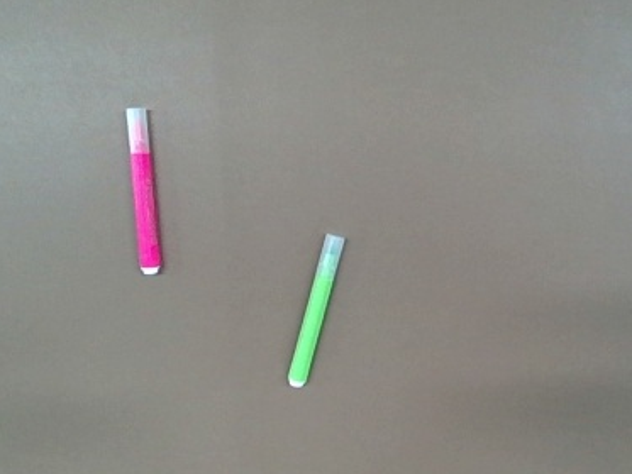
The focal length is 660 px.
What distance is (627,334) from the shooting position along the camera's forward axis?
1.761 ft

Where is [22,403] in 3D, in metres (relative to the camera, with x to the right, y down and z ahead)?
(-0.256, 0.146, 0.576)

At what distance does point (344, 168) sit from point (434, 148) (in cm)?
7.4

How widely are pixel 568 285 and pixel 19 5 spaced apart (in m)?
0.49

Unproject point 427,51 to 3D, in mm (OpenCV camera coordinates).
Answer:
(88, -145, 524)

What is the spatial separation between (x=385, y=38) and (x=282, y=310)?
235 mm

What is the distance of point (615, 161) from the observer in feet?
1.72

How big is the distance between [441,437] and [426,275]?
0.14m

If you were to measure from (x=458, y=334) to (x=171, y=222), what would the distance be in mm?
256

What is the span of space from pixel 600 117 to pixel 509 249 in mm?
127

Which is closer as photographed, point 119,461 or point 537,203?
point 537,203

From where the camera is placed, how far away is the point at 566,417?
54.8 cm

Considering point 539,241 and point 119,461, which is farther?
point 119,461

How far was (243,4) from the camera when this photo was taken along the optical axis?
0.53 meters

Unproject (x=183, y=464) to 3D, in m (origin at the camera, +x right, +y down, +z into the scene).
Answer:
(-0.117, 0.202, 0.573)

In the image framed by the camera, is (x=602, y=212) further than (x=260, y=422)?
No

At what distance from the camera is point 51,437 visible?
0.58 m

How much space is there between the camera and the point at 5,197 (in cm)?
55.7

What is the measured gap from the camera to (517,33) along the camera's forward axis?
1.699 feet

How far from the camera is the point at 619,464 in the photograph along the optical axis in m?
0.55

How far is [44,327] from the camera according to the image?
22.31 inches
